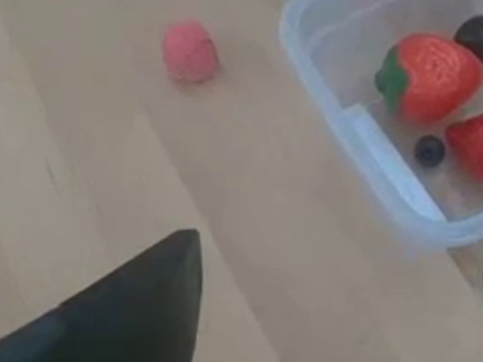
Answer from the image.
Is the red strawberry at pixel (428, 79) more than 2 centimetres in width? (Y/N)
Y.
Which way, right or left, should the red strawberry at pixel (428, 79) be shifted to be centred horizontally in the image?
Left.
